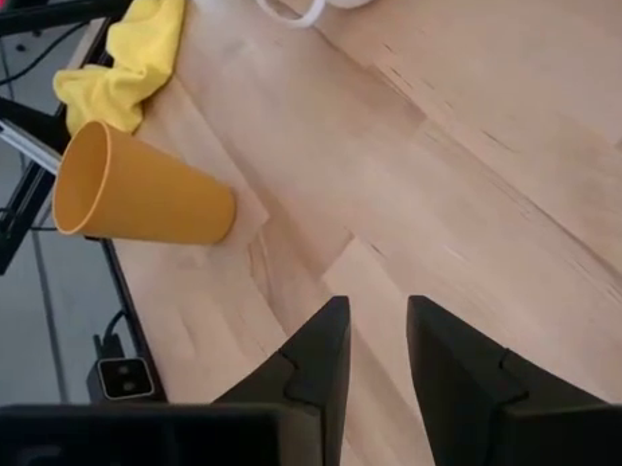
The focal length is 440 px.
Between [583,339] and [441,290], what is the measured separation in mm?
80

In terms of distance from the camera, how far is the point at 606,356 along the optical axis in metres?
0.196

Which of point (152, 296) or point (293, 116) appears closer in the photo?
point (293, 116)

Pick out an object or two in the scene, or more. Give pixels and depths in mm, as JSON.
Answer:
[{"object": "crumpled yellow cloth", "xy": [130, 54], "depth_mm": 548}, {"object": "yellow-orange cup", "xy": [137, 192], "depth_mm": 319}]

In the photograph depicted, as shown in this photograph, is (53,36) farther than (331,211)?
Yes

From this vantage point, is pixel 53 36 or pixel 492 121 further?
pixel 53 36

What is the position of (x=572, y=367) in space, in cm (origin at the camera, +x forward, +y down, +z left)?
(20.4, 6.7, -13.0)

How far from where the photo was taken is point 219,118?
1.476ft

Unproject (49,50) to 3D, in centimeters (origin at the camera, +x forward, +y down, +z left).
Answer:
(68.2, -27.4, 39.1)

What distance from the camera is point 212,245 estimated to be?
413mm

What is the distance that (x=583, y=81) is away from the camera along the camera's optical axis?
228 mm

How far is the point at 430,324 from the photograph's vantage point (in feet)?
0.287

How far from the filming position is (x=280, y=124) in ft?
1.270

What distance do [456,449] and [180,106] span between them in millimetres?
496

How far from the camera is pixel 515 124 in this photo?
248 mm

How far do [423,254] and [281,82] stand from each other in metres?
0.219

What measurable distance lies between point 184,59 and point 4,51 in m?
0.321

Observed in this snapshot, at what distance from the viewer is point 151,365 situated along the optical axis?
0.430m
